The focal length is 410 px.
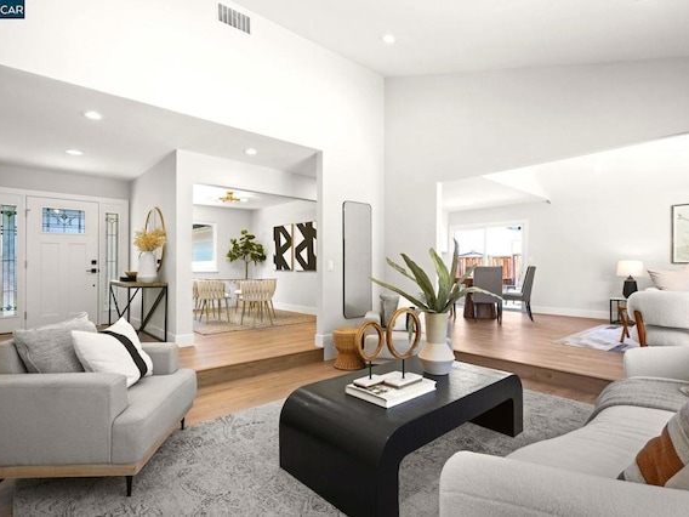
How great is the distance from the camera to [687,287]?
546 cm

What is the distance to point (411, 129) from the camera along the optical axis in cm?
540

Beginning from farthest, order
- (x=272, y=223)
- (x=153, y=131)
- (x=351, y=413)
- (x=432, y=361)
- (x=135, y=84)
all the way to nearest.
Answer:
(x=272, y=223), (x=153, y=131), (x=135, y=84), (x=432, y=361), (x=351, y=413)

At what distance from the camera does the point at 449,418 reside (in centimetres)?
210

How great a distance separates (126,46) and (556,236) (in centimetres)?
785

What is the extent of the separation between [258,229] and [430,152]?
5192 mm

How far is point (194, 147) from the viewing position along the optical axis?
15.7ft

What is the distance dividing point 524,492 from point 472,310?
6711 millimetres

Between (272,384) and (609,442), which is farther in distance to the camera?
(272,384)

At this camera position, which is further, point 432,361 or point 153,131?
point 153,131

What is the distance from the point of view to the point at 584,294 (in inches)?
305

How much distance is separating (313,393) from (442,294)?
0.97 metres

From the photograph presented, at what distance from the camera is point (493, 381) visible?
251cm

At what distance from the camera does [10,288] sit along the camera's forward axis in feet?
18.2

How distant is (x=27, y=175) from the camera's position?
5.72m

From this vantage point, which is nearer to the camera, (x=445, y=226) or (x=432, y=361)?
(x=432, y=361)

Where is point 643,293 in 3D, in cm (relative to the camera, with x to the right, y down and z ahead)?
(285, 33, 394)

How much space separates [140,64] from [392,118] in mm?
3274

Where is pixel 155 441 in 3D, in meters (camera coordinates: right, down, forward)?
(-1.00, 0.96, 2.13)

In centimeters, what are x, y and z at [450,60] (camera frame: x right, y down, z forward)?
(117, -220, 453)

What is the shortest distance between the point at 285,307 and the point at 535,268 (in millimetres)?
5047

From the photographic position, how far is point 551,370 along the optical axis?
393cm

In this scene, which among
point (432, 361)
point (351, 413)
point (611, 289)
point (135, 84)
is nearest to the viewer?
point (351, 413)
